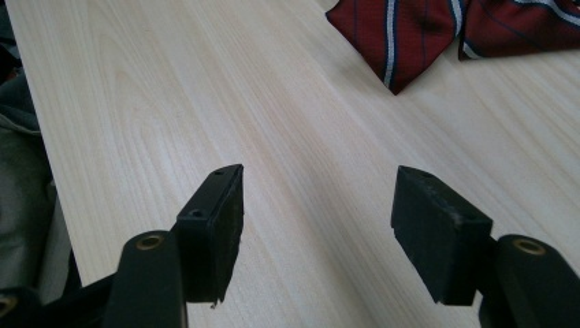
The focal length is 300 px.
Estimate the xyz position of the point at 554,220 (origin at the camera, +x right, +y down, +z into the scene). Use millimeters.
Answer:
(127, 27, 142)

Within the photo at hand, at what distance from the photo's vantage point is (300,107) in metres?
0.183

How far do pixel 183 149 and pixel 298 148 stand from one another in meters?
0.073

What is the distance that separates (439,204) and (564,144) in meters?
0.130

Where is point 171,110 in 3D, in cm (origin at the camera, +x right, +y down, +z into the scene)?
(-7.9, -3.6, 19.8)

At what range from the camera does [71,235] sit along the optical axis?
184 mm

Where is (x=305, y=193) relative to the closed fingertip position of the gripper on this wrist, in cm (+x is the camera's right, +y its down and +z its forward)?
(0.0, 1.0, 5.4)

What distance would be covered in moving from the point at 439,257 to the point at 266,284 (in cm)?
10.4

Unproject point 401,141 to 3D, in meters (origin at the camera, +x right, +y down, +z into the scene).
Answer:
(0.062, -0.012, 0.166)

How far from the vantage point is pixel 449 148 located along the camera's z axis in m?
0.160

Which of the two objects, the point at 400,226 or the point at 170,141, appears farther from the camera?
the point at 170,141

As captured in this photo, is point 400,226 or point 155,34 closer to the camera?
point 400,226

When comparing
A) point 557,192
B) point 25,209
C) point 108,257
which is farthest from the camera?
point 25,209

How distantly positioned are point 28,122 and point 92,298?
0.327 metres

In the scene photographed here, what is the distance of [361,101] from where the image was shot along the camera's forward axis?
17.7 centimetres

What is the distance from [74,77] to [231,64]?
4.94 inches

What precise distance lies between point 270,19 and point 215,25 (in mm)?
40

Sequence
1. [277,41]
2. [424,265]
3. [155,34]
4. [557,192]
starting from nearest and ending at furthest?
[424,265], [557,192], [277,41], [155,34]

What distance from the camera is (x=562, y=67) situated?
0.163 m

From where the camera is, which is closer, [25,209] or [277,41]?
[277,41]

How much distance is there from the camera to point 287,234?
161 millimetres

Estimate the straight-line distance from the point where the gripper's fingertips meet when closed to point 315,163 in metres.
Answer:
0.059

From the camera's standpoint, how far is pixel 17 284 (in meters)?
0.237

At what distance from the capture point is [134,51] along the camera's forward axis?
22.0 cm

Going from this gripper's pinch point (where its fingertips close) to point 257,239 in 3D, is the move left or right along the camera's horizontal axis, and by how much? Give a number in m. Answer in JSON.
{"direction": "left", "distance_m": 0.026}

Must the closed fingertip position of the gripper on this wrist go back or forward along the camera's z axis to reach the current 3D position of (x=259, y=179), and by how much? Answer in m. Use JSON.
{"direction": "forward", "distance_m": 0.061}

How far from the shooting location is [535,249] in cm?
6.3
